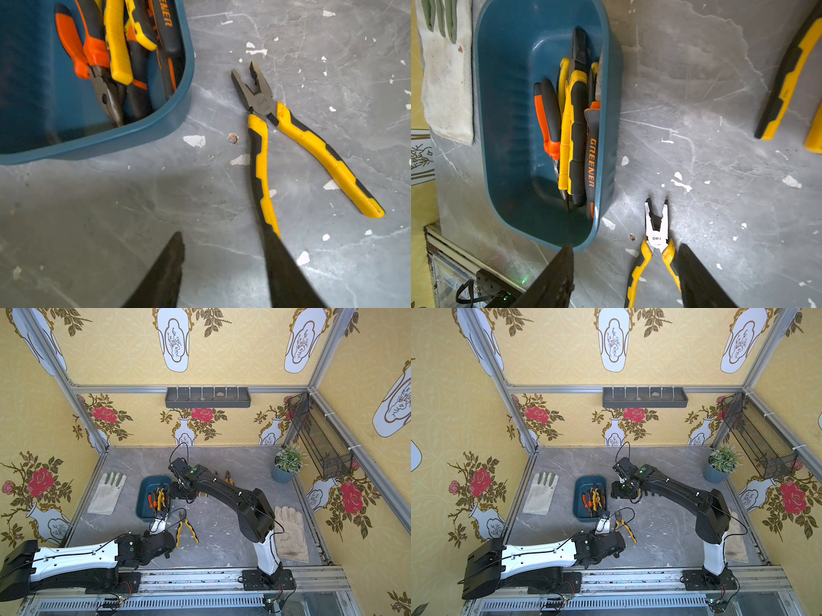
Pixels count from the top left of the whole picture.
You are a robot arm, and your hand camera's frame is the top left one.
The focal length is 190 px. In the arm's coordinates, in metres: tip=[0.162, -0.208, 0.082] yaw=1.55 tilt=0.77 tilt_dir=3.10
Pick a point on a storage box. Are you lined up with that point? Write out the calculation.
Storage box: at (68, 148)
Where the gripper would land, going straight down: (220, 223)
Offset right in the image ~ -0.089 m
Offset up in the image ~ 0.045 m
Image right, in the arm's axes = (cos(yaw), sin(yaw)) = (cos(1.55), sin(1.55)) = (0.021, 1.000)
Image up, in the arm's axes = (-sin(yaw), cos(yaw)) = (-1.000, 0.021)
Move = offset right * image right + offset up * image up = -0.089 * (0.021, 1.000) + 0.045 * (-1.000, 0.021) = (-0.047, -0.088) m
Goal = tip + move = (0.162, -0.208) + (-0.047, -0.088) = (0.115, -0.296) m
Length of the move = sqrt((-0.047)**2 + (-0.088)**2) = 0.100 m
Lined up (within 0.02 m)? 0.100 >= 0.02, so no
